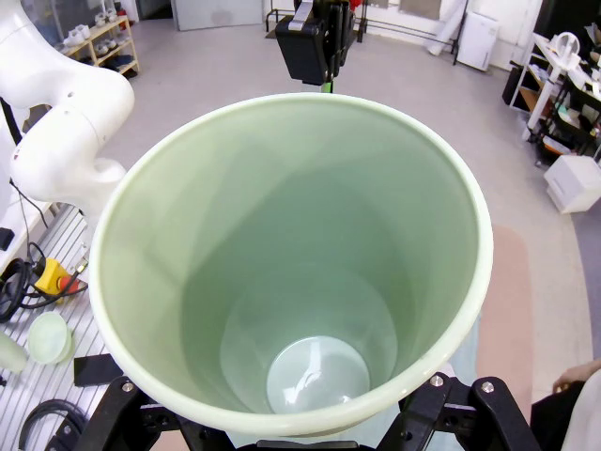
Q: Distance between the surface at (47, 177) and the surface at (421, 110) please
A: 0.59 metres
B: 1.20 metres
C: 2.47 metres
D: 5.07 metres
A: C: 2.47 metres
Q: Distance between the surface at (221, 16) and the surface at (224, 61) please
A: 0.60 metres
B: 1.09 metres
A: B: 1.09 metres
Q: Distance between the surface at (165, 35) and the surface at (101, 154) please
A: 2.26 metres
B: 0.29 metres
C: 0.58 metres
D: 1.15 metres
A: A: 2.26 metres
